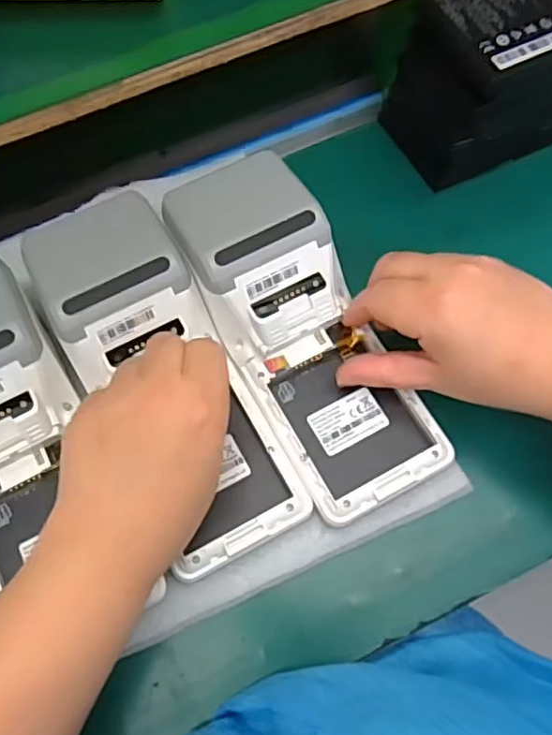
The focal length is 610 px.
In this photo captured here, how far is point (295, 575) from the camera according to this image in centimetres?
31.9

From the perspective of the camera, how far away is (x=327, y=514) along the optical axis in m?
0.318

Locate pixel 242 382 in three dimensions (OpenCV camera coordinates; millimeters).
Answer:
(-19, 9, 343)

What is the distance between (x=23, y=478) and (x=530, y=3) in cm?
37.9

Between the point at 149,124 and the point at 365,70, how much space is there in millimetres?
164

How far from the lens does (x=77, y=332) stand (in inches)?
12.10

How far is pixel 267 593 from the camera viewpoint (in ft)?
1.066

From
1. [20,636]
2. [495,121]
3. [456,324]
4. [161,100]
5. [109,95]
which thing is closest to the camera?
[20,636]

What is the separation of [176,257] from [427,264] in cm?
12.8

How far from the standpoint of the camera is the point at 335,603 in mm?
324

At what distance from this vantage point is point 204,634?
12.20 inches

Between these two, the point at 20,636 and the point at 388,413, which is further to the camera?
the point at 388,413

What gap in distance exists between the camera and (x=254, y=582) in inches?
12.35

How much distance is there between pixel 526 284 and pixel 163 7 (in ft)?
0.786

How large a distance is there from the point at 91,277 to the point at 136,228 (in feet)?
0.131

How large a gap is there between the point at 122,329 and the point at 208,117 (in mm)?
228

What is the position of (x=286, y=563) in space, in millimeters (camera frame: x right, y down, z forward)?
(5, 102, 319)

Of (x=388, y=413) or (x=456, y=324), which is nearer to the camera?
(x=456, y=324)

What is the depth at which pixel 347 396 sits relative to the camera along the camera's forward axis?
347 millimetres

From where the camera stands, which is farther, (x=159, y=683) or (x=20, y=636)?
(x=159, y=683)

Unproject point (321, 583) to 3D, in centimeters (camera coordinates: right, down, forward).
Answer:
(2.4, 11.6, 32.9)

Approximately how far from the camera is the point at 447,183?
0.410 metres

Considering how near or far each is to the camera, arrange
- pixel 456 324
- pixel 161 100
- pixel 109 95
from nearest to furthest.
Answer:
pixel 456 324, pixel 109 95, pixel 161 100
